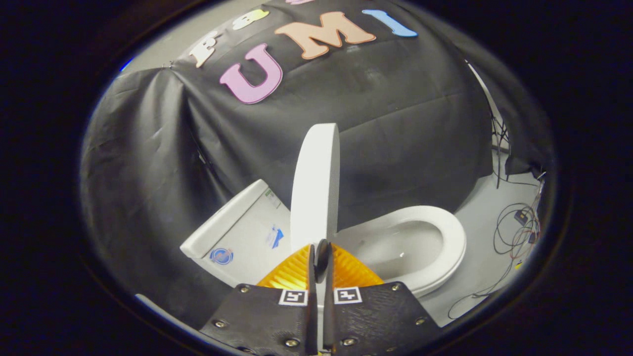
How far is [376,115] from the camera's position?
21.59 inches

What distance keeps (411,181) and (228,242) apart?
0.70 metres

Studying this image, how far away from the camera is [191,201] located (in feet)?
1.54

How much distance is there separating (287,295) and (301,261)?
44 millimetres

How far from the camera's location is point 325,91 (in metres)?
0.55

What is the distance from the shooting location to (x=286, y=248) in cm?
41.5

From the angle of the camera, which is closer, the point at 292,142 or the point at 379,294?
the point at 379,294

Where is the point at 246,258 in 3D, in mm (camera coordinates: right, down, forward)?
(-161, 184, 289)

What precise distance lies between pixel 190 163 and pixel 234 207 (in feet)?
1.48

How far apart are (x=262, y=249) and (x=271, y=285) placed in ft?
1.01

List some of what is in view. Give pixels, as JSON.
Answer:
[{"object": "raised toilet lid", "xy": [315, 183]}]

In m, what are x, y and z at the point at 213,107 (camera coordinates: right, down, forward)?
(-0.570, -0.470, 0.629)

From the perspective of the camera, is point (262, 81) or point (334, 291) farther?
point (262, 81)

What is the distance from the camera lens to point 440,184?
0.60 m

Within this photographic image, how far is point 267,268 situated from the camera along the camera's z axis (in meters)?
0.32

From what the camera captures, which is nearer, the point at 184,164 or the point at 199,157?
the point at 184,164

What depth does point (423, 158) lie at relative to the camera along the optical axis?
1.893ft

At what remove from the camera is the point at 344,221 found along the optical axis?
2.643 feet
